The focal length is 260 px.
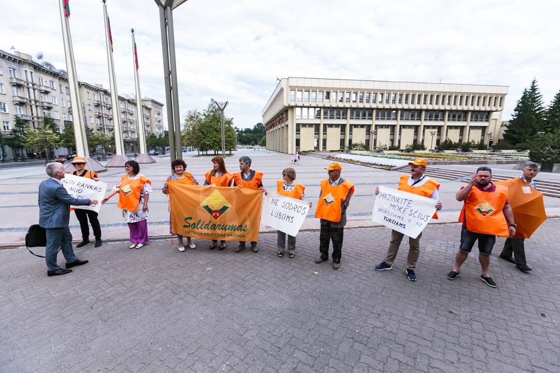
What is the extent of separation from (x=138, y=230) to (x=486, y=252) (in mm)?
6514

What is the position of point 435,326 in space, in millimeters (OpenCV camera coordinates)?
(1959, 1767, 3258)

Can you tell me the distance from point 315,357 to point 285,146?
64.2 m

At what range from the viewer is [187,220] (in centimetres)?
547

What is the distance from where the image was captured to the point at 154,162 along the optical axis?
32.1 metres

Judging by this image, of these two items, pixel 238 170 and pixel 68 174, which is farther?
pixel 238 170

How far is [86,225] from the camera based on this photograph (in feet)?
18.7

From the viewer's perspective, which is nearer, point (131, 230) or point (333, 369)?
point (333, 369)

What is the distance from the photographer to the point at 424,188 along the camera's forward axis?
4254 mm

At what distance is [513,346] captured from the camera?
2926 mm

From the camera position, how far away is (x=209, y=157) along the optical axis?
144 ft

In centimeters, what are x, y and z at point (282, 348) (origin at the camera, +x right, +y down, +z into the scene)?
(2, 182, 291)

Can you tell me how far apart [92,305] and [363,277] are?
13.5 feet

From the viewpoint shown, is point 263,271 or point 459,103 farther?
point 459,103

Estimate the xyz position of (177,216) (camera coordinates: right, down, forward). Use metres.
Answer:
(-2.17, 0.63, 5.47)

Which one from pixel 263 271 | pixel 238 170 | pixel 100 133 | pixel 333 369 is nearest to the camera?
pixel 333 369

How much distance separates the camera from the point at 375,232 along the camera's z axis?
666 centimetres

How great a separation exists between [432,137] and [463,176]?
57.1 metres

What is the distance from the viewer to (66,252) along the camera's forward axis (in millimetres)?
4625

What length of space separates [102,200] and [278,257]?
391 centimetres

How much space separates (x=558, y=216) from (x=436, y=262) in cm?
617

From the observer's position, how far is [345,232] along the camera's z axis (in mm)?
6660

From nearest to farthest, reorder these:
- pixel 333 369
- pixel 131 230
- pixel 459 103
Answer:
pixel 333 369, pixel 131 230, pixel 459 103
